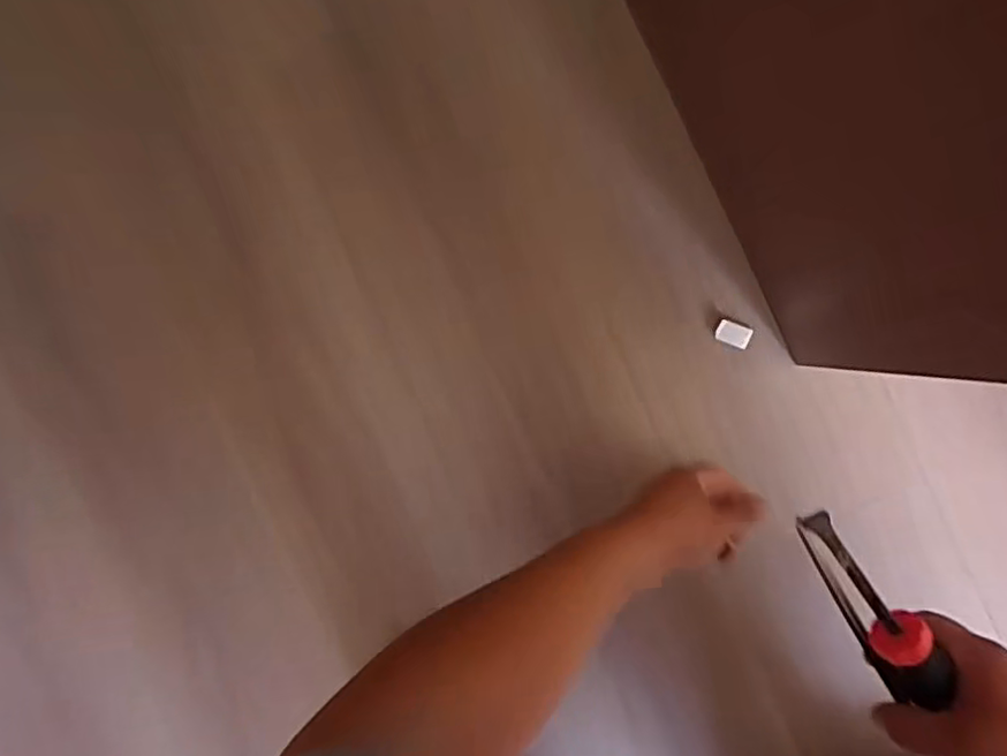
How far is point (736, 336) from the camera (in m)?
0.612
